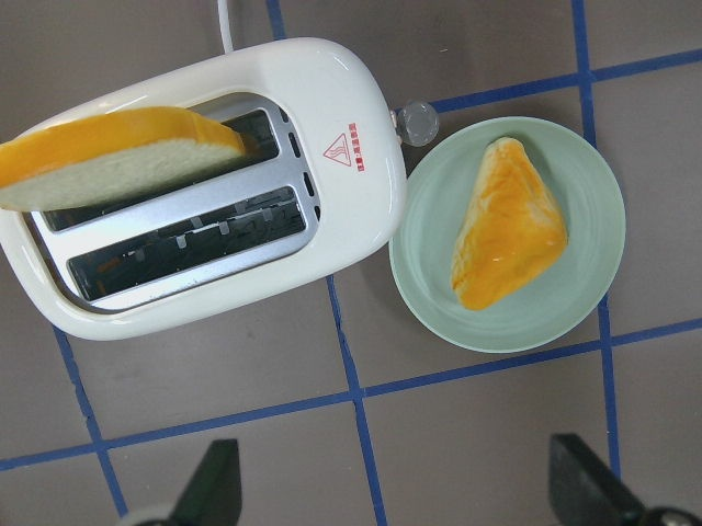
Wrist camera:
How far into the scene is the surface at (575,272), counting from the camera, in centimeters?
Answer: 44.5 centimeters
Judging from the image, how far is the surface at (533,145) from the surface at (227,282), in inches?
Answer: 10.9 inches
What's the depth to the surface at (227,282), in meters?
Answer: 0.280 meters
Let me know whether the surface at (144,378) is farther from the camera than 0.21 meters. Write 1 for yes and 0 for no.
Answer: 1
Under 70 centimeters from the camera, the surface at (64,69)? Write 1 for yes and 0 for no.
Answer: 1
